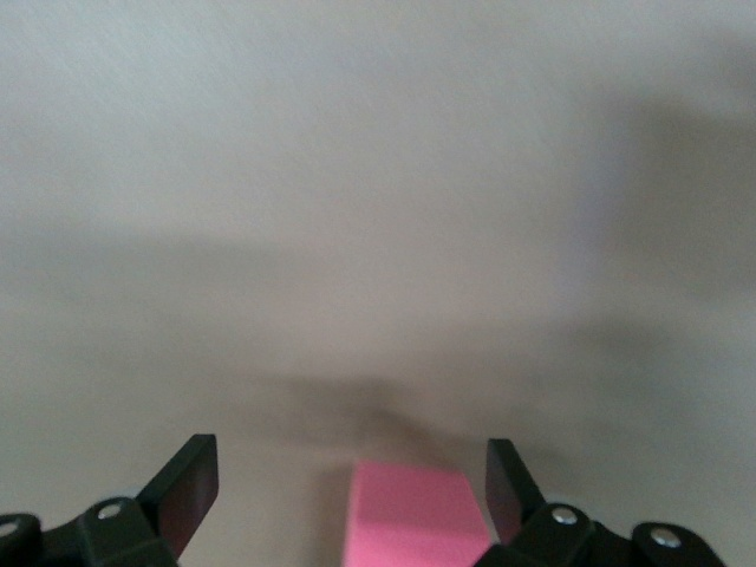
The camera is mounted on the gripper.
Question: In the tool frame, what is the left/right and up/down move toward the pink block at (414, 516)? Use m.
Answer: You'd move 0.024 meters to the right and 0.039 meters down.

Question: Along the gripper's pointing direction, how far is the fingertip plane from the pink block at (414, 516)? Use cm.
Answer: Roughly 2.9 centimeters ahead of the tips.

